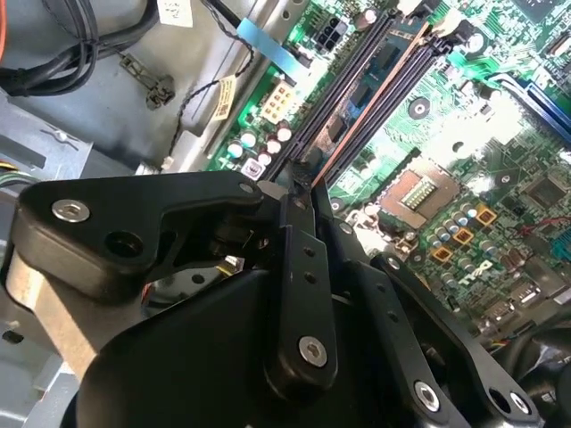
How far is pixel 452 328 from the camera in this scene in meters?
0.10

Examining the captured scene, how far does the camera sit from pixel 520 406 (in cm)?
8.1

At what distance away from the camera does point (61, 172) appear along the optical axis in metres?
0.17

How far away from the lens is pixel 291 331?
0.07 meters

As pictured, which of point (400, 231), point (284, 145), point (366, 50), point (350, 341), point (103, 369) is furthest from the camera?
point (400, 231)

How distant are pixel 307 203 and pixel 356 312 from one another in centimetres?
5.0

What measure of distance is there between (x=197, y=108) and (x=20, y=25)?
96mm

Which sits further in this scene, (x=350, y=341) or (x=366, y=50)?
(x=366, y=50)

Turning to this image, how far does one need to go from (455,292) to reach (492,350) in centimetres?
4.6

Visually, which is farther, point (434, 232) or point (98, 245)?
point (434, 232)

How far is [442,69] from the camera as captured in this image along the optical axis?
18.4 centimetres

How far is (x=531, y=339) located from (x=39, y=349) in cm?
25.4

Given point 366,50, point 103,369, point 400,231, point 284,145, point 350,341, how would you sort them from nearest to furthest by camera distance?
point 103,369 → point 350,341 → point 366,50 → point 284,145 → point 400,231

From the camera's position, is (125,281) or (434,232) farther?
(434,232)

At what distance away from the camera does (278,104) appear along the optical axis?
0.602 feet

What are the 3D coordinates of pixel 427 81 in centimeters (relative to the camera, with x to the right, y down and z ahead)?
(7.6, -7.0, 18.7)

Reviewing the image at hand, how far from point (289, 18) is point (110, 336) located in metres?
0.17

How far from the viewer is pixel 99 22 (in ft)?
0.59

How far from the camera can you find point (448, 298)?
26.6 cm

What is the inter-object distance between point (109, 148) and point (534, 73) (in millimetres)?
248

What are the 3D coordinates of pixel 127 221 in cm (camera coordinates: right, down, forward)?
(-3.4, 0.2, 7.5)

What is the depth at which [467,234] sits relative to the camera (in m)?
0.23

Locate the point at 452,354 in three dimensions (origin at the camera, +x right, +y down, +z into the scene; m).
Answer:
(0.044, 0.037, 0.092)
